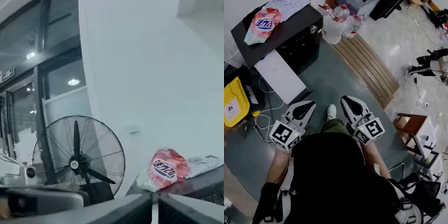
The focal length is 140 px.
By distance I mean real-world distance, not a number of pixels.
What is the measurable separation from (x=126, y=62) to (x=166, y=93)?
0.544 metres

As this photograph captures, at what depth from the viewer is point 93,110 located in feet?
4.987

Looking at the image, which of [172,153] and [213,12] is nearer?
[172,153]

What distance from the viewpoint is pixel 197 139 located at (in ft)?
3.765

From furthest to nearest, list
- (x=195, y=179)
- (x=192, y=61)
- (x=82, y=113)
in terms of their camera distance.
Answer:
1. (x=82, y=113)
2. (x=192, y=61)
3. (x=195, y=179)

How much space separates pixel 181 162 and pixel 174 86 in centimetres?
86.4

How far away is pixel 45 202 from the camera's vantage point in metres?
0.140

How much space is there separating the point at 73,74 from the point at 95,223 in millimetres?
2271

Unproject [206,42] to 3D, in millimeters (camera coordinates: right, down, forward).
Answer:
(980, -811, 1270)

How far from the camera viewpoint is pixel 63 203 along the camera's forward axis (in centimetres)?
13.8

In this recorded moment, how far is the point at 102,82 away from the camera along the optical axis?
1.546m

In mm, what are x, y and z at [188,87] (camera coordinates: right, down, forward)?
(731, -255, 1255)

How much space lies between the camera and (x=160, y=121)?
50.87 inches

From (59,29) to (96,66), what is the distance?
59.12 inches

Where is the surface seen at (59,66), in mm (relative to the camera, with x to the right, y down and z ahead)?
(-852, -710, 2313)

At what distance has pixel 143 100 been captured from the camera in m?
1.376

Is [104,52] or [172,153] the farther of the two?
[104,52]

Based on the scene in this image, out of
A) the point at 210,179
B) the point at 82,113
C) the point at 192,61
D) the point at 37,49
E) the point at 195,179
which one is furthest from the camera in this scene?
the point at 37,49

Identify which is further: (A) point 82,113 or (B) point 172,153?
(A) point 82,113

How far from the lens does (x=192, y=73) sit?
1.266 meters

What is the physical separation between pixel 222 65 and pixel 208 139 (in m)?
0.822

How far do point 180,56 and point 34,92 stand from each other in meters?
2.072

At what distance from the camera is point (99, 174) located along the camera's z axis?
1.129 m
